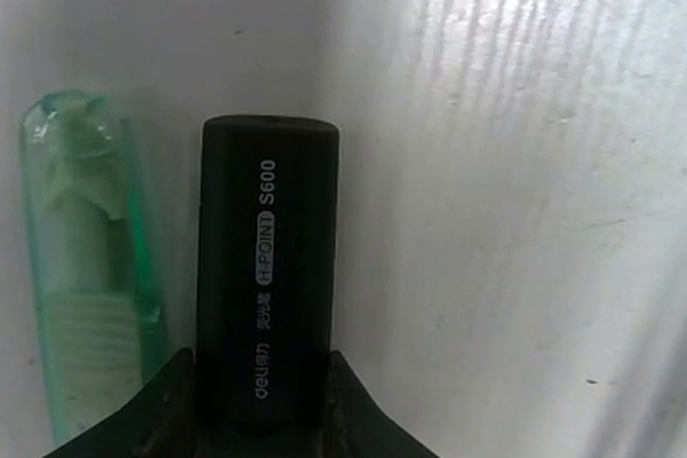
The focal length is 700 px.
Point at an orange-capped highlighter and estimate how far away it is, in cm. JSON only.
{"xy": [265, 261], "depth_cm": 12.6}
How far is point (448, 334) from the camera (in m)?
0.144
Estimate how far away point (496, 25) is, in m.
0.117
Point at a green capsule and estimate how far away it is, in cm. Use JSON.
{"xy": [87, 261], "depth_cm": 13.1}
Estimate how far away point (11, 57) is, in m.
0.126
